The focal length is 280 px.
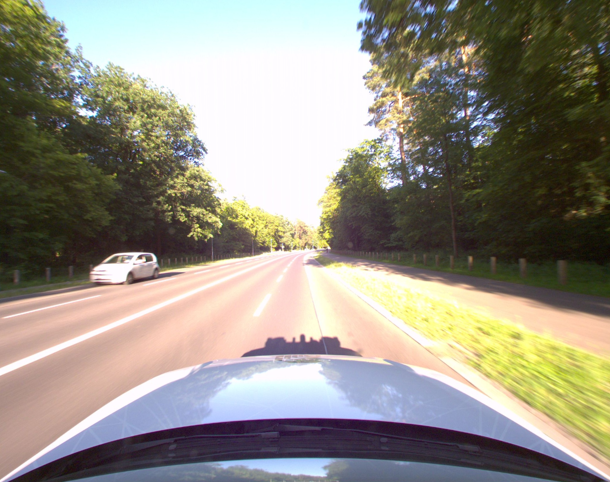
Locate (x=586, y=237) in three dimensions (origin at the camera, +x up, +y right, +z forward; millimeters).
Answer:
(133, 11617, 12031)

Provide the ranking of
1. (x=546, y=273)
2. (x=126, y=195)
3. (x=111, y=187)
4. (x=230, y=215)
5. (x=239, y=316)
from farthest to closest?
(x=230, y=215) → (x=126, y=195) → (x=111, y=187) → (x=546, y=273) → (x=239, y=316)

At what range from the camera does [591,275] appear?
8989 mm

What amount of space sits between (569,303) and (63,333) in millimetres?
10893

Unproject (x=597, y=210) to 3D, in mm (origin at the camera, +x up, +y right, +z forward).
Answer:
(1286, 12742, 12749)

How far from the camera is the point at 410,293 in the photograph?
26.9 feet

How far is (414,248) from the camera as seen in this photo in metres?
26.3

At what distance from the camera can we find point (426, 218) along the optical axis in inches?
879

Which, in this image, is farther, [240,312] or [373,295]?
[373,295]

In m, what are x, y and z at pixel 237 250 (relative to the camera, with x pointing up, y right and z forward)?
(-2.27, -16.25, 65.56)

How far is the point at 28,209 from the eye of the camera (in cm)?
1449

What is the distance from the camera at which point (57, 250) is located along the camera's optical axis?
16570mm

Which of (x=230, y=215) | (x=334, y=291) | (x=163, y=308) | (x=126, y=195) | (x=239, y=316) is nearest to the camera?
(x=239, y=316)

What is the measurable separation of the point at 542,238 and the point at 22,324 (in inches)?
710

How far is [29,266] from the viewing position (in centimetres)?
1532

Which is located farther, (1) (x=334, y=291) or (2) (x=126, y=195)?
(2) (x=126, y=195)

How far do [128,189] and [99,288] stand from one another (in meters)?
17.5

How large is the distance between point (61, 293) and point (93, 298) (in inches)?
86.7

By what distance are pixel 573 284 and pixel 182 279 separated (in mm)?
15567

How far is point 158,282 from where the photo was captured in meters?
13.1

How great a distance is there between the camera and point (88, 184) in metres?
19.1

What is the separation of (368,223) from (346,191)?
5.51 metres

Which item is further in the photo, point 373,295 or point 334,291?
point 334,291
